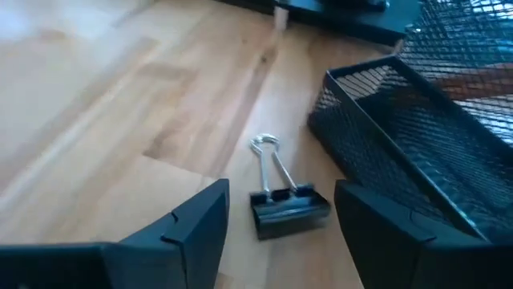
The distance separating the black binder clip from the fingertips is 0.014 m.
